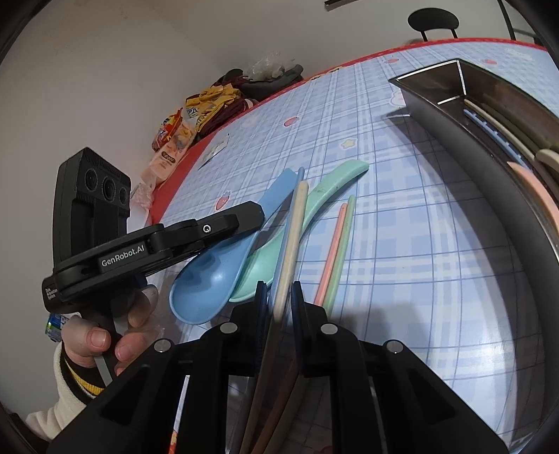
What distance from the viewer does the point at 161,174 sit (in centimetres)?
65.6

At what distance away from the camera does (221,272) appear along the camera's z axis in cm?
14.4

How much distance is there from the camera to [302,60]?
36.13 inches

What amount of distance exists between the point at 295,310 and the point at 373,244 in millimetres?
66

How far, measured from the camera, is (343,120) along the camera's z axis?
0.739ft

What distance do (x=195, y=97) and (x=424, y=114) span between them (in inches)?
41.79

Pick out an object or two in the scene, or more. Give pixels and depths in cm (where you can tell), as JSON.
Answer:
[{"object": "beige chopstick", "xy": [291, 244], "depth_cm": 13.6}, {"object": "metal tray", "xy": [490, 166]}]

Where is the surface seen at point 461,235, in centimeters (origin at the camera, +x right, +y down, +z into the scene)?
(10.4, 0.4, 9.1)

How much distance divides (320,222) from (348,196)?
3.0 centimetres

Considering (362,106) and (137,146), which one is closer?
(362,106)

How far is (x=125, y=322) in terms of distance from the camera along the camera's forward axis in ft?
0.381

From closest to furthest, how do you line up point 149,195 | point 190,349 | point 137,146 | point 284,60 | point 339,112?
point 190,349 < point 339,112 < point 149,195 < point 137,146 < point 284,60

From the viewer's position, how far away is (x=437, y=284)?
8.8 cm

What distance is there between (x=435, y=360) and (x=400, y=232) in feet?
0.256

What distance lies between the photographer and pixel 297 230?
13.9 cm

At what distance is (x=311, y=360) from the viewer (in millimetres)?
64

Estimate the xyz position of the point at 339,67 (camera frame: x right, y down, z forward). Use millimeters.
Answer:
(132, -352, 368)

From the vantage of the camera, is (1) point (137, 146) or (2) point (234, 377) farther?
(1) point (137, 146)
